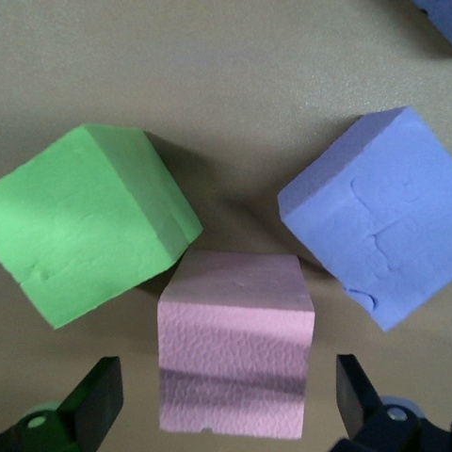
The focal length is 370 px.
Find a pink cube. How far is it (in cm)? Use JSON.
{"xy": [234, 330], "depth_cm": 13.5}
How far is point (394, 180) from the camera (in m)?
0.125
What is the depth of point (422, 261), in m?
0.132
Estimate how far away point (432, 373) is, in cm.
20.7
